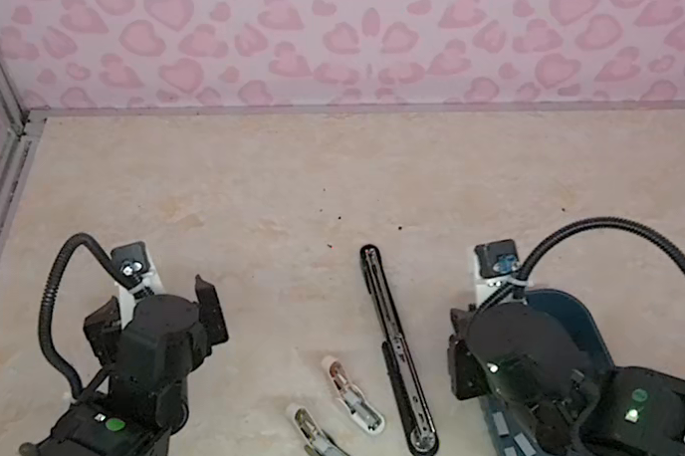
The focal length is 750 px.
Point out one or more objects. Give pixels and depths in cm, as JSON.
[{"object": "beige small stapler", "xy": [315, 439], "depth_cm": 86.5}]
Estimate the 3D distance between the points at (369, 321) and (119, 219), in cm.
40.3
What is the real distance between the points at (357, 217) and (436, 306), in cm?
17.9
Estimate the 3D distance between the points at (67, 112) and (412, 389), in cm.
75.6
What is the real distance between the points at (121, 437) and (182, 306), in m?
0.120
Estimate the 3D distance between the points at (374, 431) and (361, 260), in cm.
23.3
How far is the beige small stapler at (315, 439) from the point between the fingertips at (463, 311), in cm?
24.3
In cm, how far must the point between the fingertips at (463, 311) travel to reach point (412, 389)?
16.8
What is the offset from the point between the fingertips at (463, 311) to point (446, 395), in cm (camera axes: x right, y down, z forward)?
0.3, 13.0, 13.7
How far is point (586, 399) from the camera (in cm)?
57.0
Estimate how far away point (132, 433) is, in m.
0.614
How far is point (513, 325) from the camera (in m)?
0.573
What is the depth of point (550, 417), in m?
0.581
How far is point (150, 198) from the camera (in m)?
1.128
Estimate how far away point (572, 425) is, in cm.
55.7
